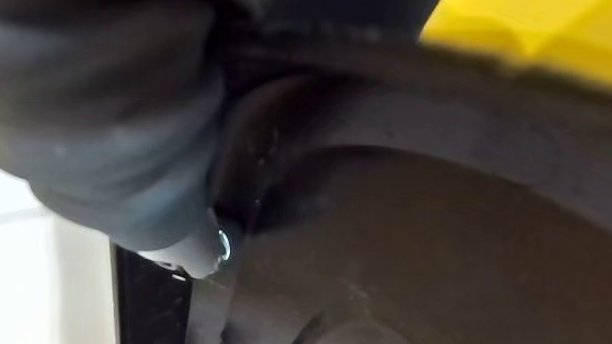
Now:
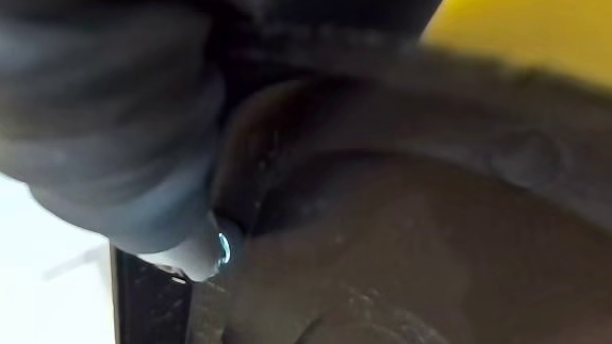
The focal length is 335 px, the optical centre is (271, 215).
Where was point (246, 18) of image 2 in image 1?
on the gripper
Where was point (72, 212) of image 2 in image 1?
on the gripper
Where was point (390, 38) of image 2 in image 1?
on the gripper
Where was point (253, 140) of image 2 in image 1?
on the gripper
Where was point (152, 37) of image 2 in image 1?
on the gripper
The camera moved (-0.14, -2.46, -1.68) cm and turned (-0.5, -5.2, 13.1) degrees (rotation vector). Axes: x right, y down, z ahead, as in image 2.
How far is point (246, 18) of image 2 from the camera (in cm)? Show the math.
Same point in image 1: it moves with the camera, so can't triangulate
Depth by eye ≈ 6.6 cm
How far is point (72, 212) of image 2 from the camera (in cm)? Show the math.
Same point in image 1: it moves with the camera, so can't triangulate
Depth by eye ≈ 7.0 cm
